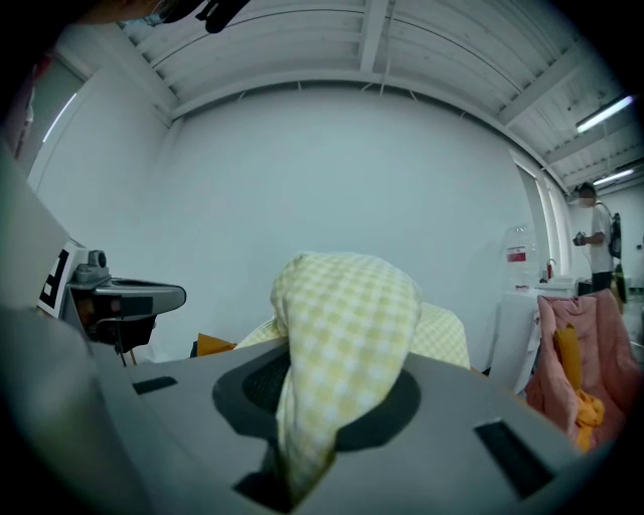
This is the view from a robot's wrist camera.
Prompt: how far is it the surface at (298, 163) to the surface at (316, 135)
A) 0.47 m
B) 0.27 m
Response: B) 0.27 m

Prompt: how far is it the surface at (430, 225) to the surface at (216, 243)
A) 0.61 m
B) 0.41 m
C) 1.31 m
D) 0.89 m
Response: C) 1.31 m

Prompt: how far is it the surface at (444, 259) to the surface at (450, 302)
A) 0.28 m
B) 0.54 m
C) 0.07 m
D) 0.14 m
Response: A) 0.28 m

